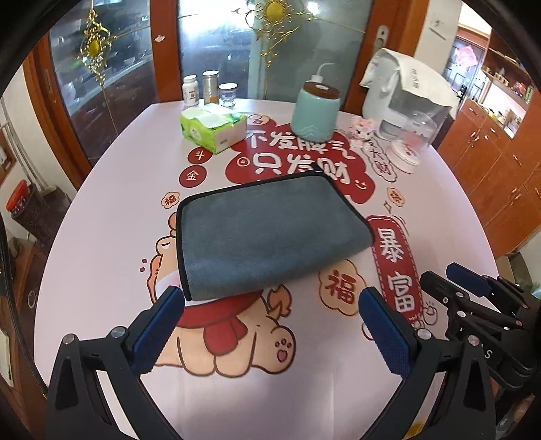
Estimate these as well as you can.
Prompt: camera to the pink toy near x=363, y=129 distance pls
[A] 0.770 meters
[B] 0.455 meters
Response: [B]

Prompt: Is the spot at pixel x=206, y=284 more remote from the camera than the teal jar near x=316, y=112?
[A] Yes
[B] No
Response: [B]

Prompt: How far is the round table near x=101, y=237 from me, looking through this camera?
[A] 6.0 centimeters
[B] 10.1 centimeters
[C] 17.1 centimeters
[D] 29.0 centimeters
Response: [D]

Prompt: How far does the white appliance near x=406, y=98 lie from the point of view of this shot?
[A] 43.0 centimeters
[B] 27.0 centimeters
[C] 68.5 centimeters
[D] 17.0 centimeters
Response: [A]

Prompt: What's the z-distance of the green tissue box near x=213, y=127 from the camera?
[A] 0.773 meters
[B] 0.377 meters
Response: [B]

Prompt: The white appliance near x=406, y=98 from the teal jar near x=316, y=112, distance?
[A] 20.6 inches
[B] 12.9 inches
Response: [B]

